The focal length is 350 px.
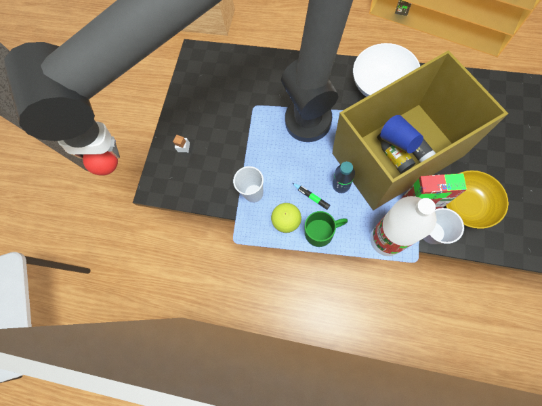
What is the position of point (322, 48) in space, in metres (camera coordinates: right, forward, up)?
(0.105, 0.714, 0.313)

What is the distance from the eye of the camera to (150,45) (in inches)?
20.73

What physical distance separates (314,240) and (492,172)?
1.738ft

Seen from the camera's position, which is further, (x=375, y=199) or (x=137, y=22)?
(x=375, y=199)

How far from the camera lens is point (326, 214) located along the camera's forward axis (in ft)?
2.918

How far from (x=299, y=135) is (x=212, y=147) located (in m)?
0.260

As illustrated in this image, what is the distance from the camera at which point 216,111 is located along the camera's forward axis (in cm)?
108.6

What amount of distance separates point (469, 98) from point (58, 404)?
197.5 centimetres

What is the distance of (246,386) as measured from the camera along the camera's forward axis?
23.65 inches

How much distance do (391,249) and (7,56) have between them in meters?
0.815

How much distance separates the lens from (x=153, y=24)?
0.501 meters

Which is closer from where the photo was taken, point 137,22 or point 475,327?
point 137,22

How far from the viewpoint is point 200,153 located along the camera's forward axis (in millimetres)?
1050

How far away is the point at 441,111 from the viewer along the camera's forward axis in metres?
0.954

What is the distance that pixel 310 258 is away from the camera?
167.3cm

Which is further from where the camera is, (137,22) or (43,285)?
(43,285)

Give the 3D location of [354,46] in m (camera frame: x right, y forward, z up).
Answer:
(0.472, 1.995, 0.885)
